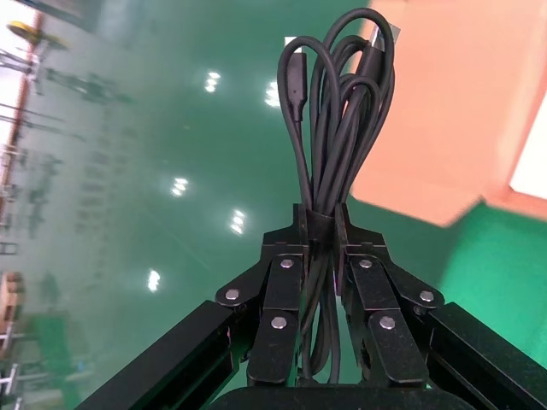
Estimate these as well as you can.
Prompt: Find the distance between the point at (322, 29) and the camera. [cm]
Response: 60.6 cm

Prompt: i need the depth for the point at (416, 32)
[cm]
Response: 46.2 cm

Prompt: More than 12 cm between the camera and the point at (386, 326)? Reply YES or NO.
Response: NO

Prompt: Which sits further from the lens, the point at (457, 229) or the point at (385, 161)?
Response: The point at (385, 161)

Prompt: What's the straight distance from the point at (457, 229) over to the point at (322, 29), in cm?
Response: 39.4 cm

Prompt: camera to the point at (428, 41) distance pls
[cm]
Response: 44.9 cm

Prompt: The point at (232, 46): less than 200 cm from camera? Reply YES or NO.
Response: YES

